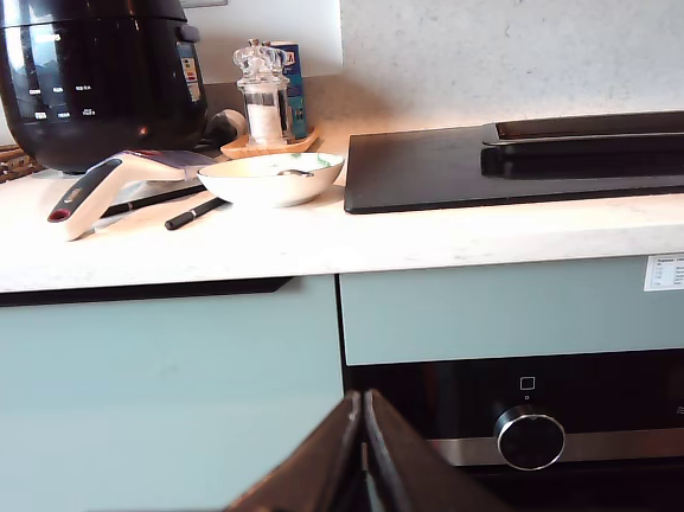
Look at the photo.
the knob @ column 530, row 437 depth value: 407 millimetres
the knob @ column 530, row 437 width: 55 millimetres
